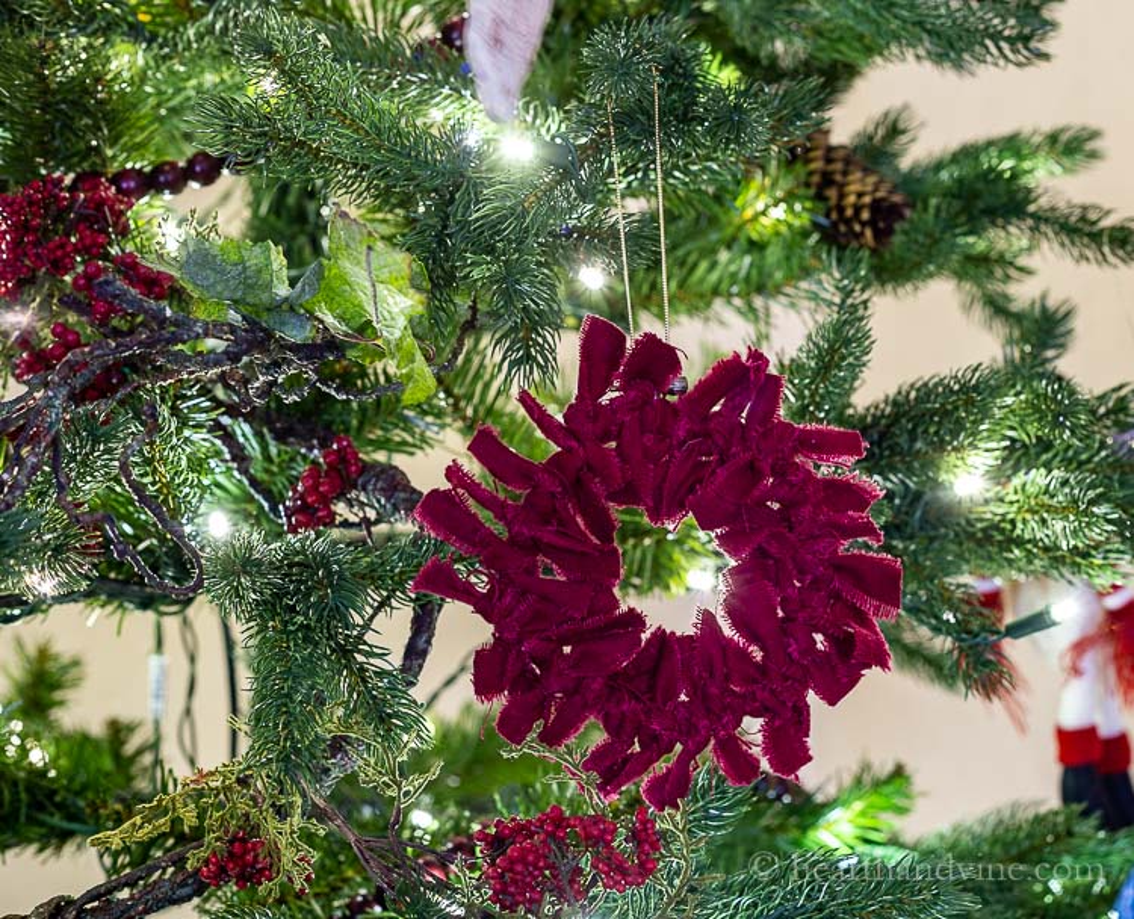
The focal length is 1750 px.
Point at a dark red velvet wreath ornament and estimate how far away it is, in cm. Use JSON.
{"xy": [669, 479], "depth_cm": 40.4}
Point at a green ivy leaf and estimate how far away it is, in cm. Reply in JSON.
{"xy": [368, 301], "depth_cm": 40.6}
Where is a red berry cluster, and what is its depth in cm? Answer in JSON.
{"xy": [561, 856], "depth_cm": 40.3}
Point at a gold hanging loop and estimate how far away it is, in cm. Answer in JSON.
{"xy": [659, 203], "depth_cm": 45.4}
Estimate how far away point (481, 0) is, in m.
0.431
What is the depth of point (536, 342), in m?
0.438
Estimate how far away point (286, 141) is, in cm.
43.0
